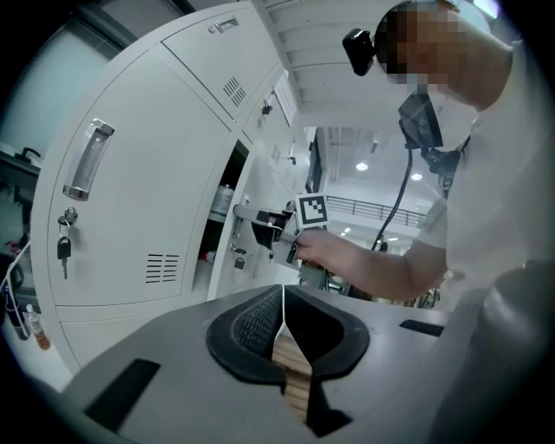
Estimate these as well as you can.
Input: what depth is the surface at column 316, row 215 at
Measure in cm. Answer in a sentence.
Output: Relative to the camera, the surface at column 316, row 215 sits at a depth of 24.4cm.
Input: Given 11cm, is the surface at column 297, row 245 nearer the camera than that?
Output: No.
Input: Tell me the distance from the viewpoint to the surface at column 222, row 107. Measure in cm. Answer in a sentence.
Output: Seen from the camera, the surface at column 222, row 107 lies at a depth of 24.0cm.
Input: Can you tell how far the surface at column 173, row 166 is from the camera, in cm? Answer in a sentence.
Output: In camera coordinates, the surface at column 173, row 166 has a depth of 19.1cm.
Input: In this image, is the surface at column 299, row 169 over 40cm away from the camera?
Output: Yes.
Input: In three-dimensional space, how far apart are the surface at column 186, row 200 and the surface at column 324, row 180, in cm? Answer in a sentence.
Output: The distance of the surface at column 186, row 200 from the surface at column 324, row 180 is about 628.5cm.
